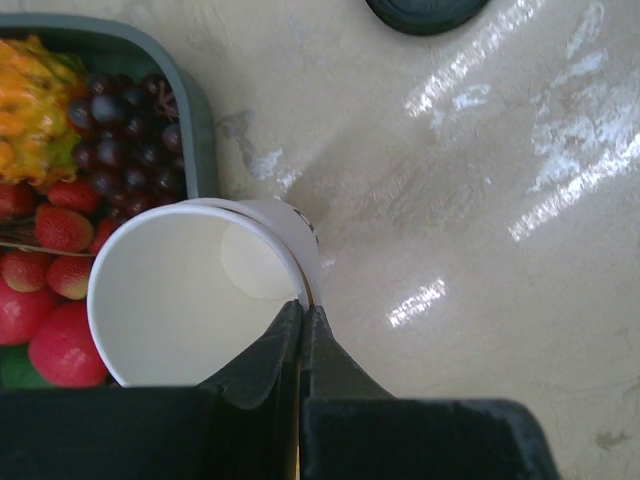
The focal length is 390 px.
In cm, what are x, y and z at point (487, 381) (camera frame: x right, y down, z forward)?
(13.2, 11.3, 31.7)

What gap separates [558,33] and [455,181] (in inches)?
4.30

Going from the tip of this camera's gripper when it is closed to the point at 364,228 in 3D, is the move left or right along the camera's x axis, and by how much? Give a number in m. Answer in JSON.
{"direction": "right", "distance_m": 0.038}

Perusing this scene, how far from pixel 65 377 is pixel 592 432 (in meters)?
0.435

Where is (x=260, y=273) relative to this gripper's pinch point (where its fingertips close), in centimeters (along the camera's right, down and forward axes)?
(-2.9, -0.7, 7.0)

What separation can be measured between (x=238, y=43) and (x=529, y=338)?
316 mm

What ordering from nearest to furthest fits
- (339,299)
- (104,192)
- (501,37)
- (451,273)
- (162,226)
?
1. (162,226)
2. (501,37)
3. (104,192)
4. (451,273)
5. (339,299)

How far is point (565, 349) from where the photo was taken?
0.295 metres

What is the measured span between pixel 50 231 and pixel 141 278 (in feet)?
0.621

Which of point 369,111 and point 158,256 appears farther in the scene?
point 369,111

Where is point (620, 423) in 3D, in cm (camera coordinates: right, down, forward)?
(22.9, 14.1, 30.1)

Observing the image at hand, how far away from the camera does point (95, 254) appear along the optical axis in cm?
32.2

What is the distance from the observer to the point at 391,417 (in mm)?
32

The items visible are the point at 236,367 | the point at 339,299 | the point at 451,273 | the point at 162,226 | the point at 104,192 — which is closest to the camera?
the point at 236,367

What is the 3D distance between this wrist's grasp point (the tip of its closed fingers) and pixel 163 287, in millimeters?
72

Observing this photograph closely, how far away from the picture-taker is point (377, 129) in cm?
28.4

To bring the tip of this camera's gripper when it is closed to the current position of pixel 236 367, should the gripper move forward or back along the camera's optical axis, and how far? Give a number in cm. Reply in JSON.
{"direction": "back", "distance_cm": 6.5}

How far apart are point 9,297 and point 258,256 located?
0.261 meters

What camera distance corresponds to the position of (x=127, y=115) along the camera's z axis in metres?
0.262

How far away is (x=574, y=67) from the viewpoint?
0.245m

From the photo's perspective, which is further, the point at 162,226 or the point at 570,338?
the point at 570,338

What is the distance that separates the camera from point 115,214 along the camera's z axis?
30.1 centimetres

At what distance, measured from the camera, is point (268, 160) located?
0.310m

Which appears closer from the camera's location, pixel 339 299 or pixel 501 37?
pixel 501 37

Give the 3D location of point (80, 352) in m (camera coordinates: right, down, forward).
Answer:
(-0.206, 0.091, 0.322)

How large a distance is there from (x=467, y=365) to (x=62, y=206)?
353 millimetres

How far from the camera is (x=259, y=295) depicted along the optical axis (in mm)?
223
